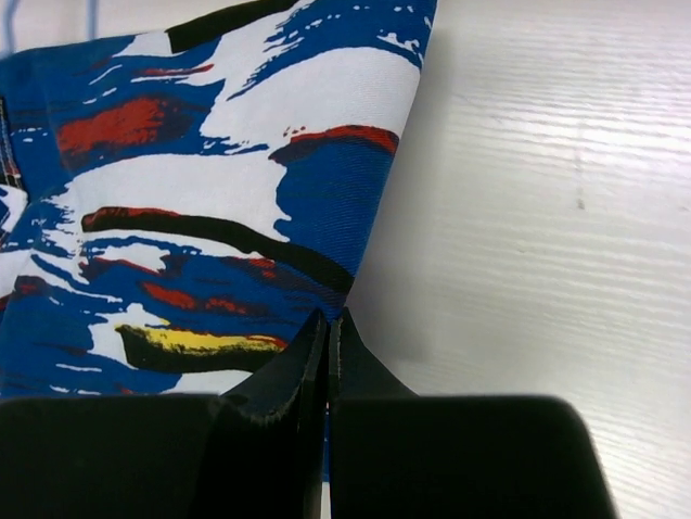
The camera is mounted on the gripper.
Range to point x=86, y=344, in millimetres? Somewhere near 240 millimetres.
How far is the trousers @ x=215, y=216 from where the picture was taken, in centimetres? The trousers @ x=215, y=216 sits about 20.3 centimetres away.
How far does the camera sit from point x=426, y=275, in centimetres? It's 20.9 centimetres away.
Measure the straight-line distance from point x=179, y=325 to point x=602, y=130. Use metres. It comes to 0.208 metres.
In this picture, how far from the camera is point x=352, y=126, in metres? About 0.172 metres from the camera.
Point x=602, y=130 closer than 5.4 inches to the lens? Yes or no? No.
